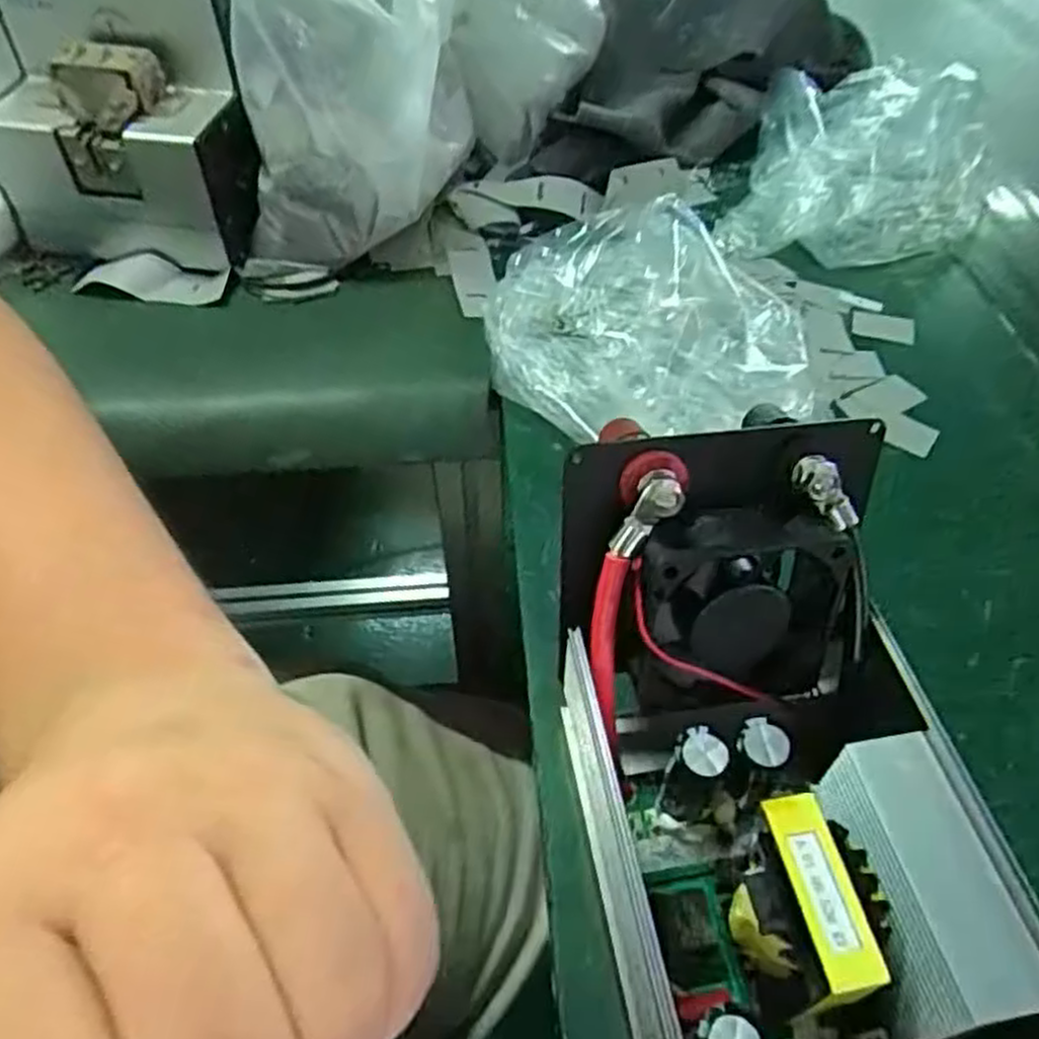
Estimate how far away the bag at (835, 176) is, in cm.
49.9
